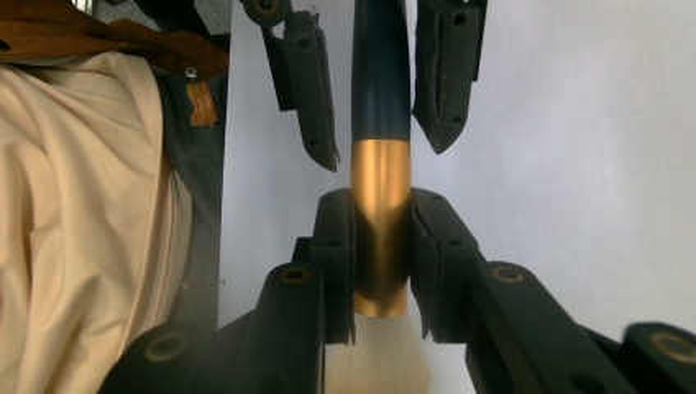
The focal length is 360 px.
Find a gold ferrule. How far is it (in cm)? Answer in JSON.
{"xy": [380, 168], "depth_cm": 8.2}
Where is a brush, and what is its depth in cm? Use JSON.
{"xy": [380, 365], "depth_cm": 15.1}
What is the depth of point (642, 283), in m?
0.141
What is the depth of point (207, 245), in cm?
25.9
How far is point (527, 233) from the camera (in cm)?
15.2
